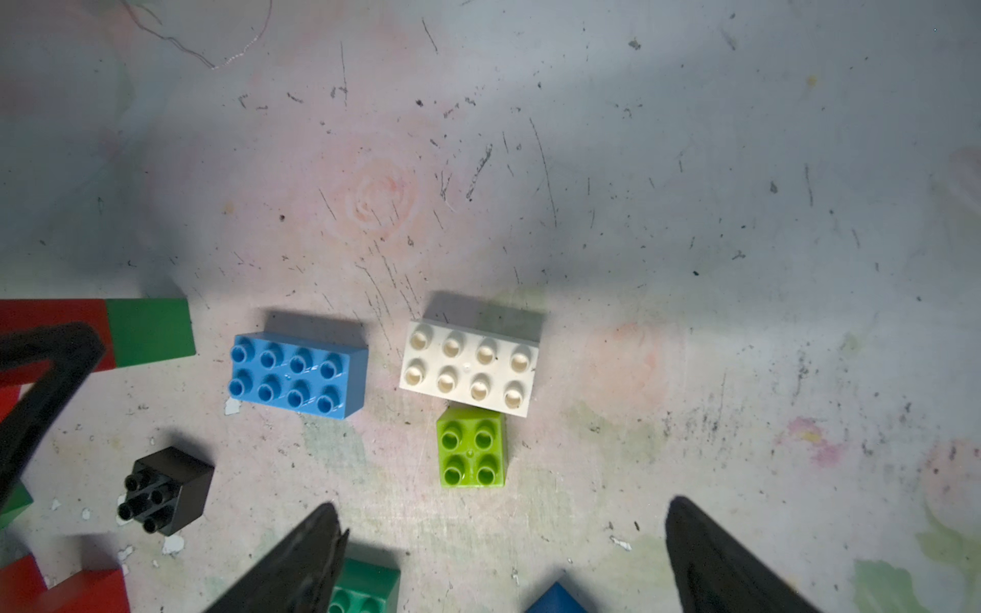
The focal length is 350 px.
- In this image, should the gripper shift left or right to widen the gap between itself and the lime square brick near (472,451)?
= right
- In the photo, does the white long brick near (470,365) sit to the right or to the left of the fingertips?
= left
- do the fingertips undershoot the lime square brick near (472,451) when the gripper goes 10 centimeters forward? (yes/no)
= No
